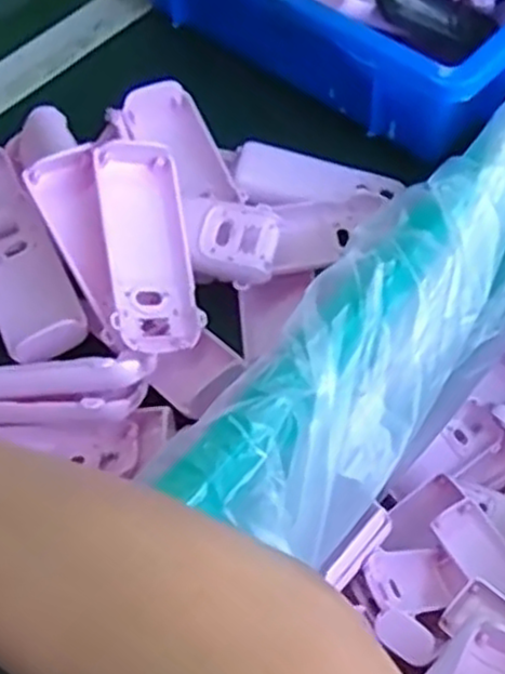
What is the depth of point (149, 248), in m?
0.398
